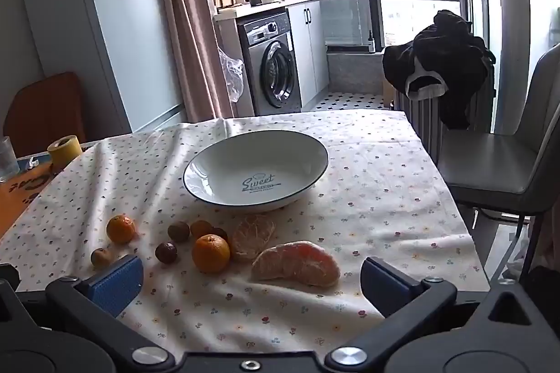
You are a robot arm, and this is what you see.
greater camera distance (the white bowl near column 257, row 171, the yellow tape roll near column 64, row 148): The yellow tape roll.
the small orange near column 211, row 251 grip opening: 4 cm.
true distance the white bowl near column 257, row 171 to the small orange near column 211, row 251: 19 cm.
